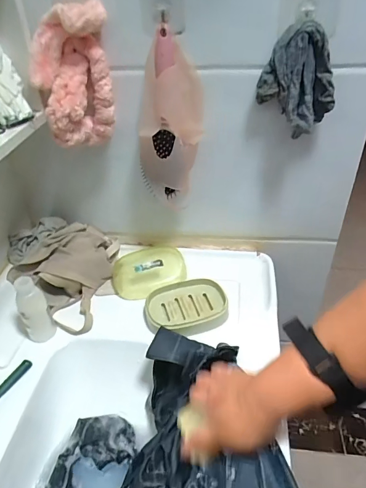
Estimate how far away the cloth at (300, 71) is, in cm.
49.4
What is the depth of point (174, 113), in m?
0.526
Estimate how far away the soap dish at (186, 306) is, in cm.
60.9
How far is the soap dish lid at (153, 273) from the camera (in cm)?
67.4
